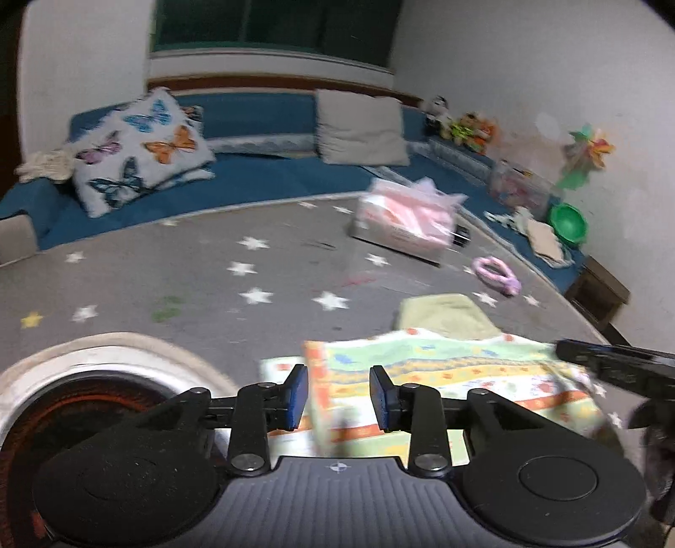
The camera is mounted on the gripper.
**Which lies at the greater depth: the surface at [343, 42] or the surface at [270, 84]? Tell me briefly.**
It's the surface at [343, 42].

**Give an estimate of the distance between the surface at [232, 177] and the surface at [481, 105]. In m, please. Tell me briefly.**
1.8 m or so.

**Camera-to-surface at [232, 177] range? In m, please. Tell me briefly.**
About 1.3 m from the camera.

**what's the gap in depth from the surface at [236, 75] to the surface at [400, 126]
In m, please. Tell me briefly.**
It's 0.3 m farther away.

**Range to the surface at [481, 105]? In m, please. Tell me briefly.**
It's roughly 1.7 m from the lens.

